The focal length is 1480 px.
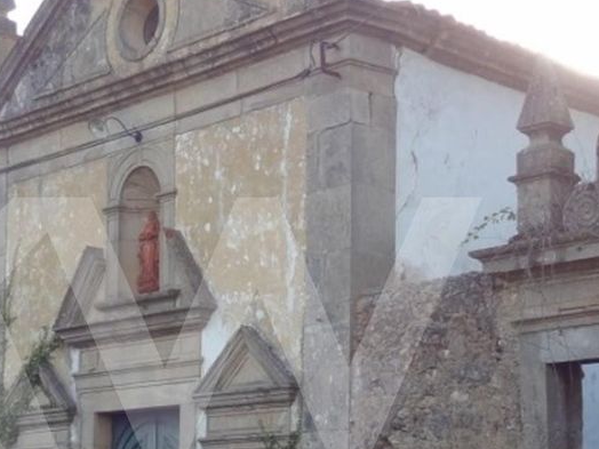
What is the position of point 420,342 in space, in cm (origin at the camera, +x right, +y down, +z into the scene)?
(87, 86, 1089)

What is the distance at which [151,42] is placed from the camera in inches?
548

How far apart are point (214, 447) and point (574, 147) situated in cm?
439

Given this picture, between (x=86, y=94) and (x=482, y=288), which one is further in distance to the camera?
(x=86, y=94)

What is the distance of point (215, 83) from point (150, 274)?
1813 mm

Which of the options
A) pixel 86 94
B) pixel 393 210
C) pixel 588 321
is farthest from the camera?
pixel 86 94

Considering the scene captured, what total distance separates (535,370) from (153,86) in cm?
498

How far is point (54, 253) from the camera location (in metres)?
14.5

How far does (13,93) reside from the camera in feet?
50.7

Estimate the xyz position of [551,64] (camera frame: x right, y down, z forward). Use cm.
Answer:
(183, -117, 1110)

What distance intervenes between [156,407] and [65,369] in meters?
1.45

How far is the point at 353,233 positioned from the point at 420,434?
1705 mm

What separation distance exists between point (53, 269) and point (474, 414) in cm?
547

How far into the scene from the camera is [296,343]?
11.8m

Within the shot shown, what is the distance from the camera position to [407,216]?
1205 centimetres

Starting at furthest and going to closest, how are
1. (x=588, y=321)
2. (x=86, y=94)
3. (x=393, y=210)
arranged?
(x=86, y=94) > (x=393, y=210) > (x=588, y=321)

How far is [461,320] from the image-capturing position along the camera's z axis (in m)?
10.7

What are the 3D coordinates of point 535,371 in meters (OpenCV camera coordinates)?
(1.59, 1.00, 10.20)

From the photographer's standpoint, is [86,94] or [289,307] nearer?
[289,307]

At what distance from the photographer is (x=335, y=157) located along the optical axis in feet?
38.8

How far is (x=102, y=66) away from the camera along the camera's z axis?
1435cm

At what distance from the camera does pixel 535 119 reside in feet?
34.5

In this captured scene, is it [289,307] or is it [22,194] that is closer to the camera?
[289,307]
